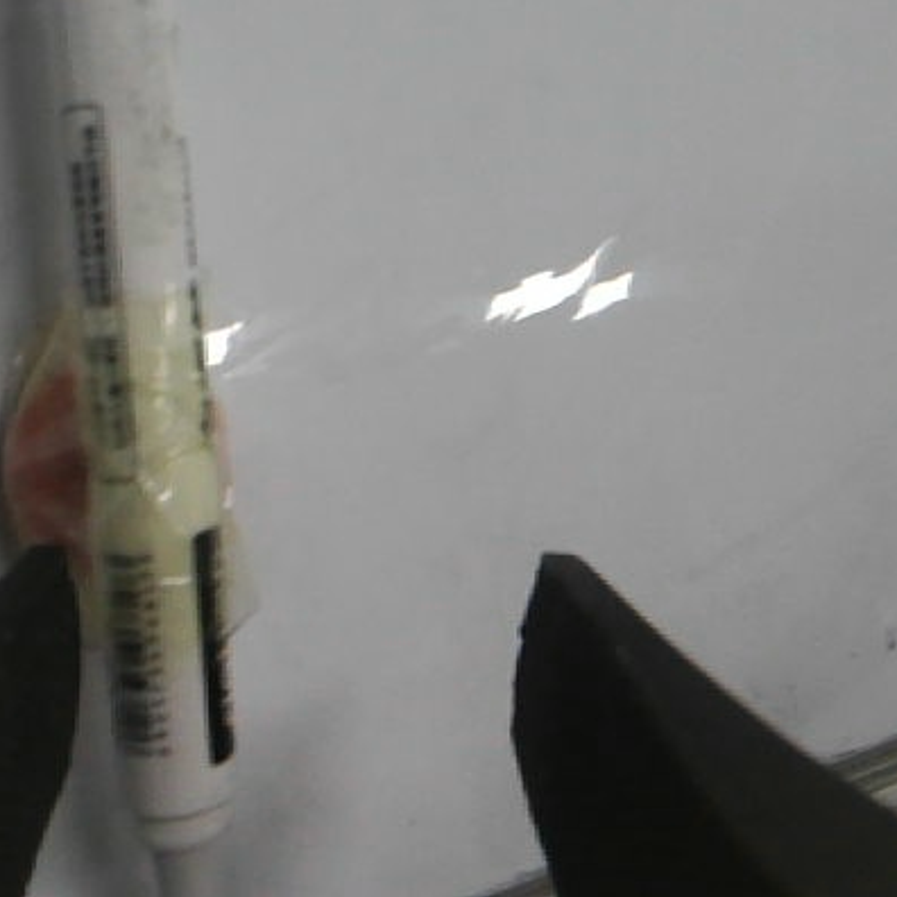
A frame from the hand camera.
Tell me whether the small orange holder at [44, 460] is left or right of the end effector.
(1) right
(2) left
(2)
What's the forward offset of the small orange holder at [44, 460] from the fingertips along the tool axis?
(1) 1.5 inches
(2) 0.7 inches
(2)
